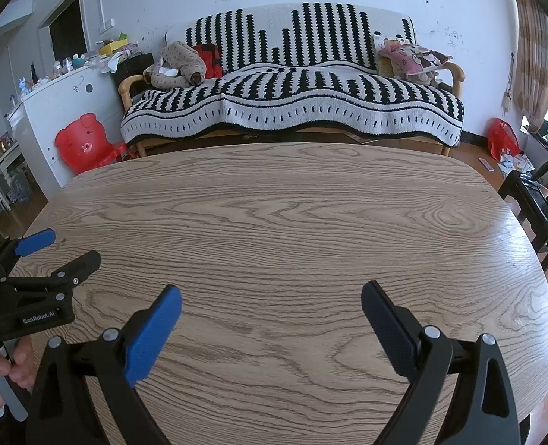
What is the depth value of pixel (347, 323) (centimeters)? about 19 centimeters
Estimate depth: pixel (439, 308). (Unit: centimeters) about 18 centimeters
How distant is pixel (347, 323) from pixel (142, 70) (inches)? about 71 inches
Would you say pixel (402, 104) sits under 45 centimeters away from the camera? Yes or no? no
